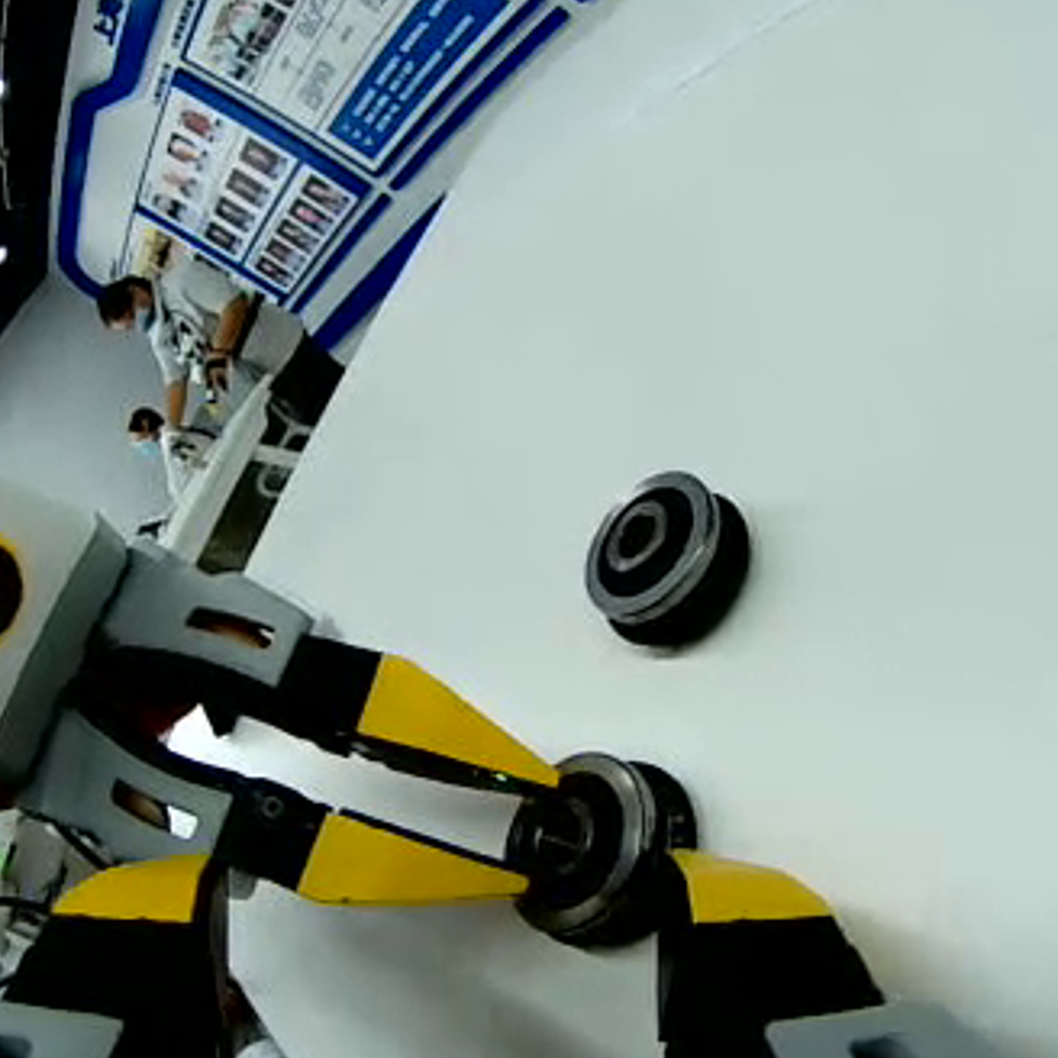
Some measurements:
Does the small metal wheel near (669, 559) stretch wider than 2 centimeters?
yep
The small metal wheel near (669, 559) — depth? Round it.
6 inches
